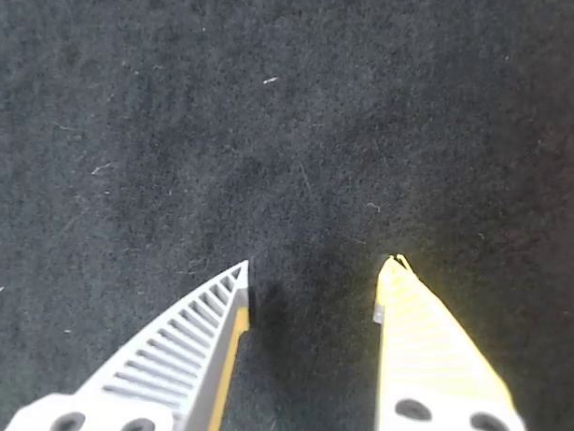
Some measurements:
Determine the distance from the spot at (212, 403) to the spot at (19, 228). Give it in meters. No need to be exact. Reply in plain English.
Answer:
As the crow flies, the spot at (212, 403) to the spot at (19, 228) is 0.10 m.
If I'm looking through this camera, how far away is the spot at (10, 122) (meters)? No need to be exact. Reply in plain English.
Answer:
From where the picture was taken, the spot at (10, 122) is about 0.14 m away.
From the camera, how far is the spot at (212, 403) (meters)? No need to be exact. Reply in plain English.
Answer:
From where the picture was taken, the spot at (212, 403) is about 0.09 m away.
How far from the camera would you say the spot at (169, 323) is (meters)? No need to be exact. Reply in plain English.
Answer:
From where the picture was taken, the spot at (169, 323) is about 0.10 m away.
